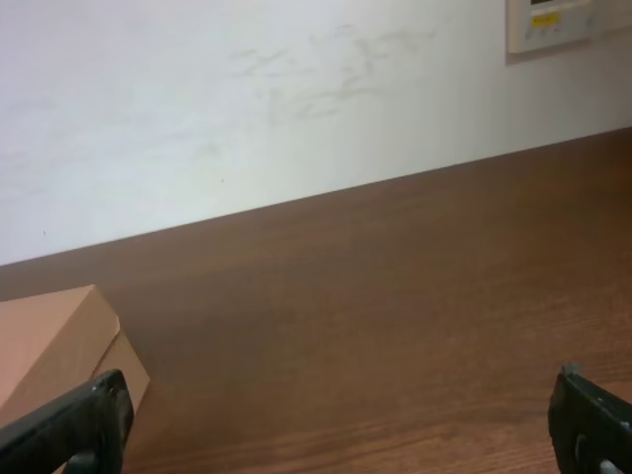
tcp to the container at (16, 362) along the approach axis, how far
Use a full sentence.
The forward offset of the container at (16, 362) from the gripper's fingertips along the approach axis is 0.113 m.
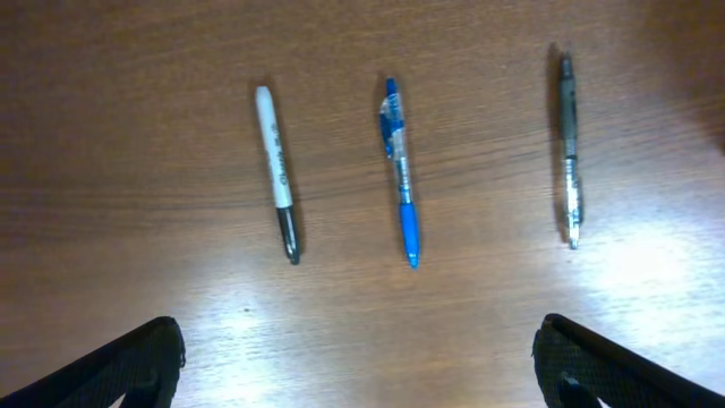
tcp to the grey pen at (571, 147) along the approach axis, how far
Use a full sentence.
The forward offset of the grey pen at (571, 147) from the gripper's fingertips along the approach axis is 0.177 m.
